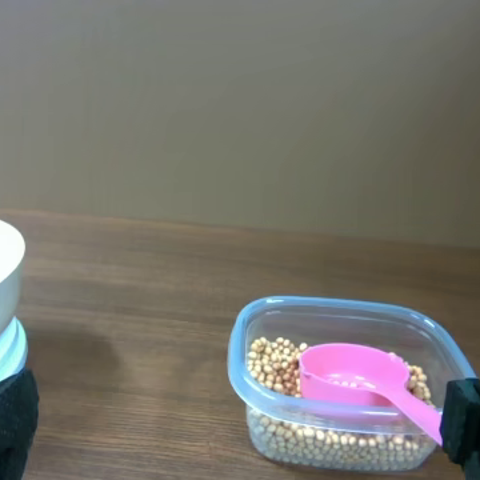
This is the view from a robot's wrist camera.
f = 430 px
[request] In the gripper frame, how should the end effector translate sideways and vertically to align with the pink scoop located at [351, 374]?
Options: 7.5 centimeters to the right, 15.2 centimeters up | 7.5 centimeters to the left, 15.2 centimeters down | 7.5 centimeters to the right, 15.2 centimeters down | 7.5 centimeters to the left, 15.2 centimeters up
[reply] 7.5 centimeters to the right, 15.2 centimeters down
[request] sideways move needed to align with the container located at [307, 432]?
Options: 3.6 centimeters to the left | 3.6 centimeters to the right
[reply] 3.6 centimeters to the right
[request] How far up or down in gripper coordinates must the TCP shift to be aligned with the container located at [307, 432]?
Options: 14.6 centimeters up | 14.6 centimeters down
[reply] 14.6 centimeters down
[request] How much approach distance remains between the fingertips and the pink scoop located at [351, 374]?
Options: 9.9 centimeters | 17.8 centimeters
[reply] 17.8 centimeters
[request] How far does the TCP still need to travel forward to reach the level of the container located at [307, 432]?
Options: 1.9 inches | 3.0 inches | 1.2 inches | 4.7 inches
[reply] 4.7 inches
